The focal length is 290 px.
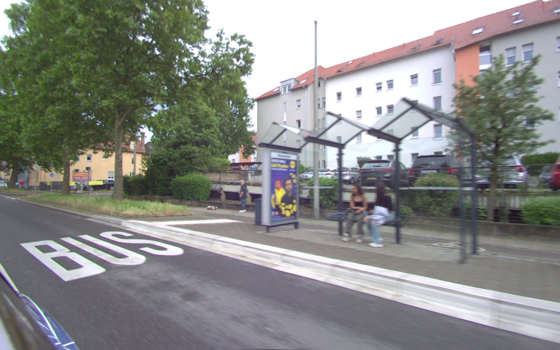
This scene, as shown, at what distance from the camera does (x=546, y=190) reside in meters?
9.25

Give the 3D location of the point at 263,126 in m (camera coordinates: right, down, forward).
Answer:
(-1.86, -6.84, 43.22)

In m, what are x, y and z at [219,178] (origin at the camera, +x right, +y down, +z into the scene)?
(-4.64, 0.38, 24.03)

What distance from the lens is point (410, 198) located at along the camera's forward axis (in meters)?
11.6

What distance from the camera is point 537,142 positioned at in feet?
28.9

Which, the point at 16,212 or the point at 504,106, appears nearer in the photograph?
the point at 504,106

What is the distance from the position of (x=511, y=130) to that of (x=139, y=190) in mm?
24986

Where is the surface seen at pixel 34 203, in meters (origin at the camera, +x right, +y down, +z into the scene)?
(-15.72, 1.89, 18.95)

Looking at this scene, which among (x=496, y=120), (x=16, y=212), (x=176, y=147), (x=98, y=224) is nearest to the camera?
(x=496, y=120)

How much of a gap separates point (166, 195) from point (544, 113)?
891 inches

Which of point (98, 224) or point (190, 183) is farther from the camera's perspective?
point (190, 183)

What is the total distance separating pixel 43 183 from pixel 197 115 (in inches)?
1643

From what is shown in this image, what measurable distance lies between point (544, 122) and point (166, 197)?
72.9 feet

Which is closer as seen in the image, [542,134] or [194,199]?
[542,134]

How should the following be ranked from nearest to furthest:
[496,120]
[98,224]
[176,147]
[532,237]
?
[532,237]
[496,120]
[98,224]
[176,147]

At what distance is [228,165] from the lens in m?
25.7

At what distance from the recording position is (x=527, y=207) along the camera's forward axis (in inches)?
331

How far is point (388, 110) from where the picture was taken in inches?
1261

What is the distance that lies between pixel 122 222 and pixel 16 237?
8.53 feet

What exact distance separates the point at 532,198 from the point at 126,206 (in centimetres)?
1437

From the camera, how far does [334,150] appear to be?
36.0 m

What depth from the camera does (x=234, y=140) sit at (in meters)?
42.8

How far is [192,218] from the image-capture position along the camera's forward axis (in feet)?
37.2
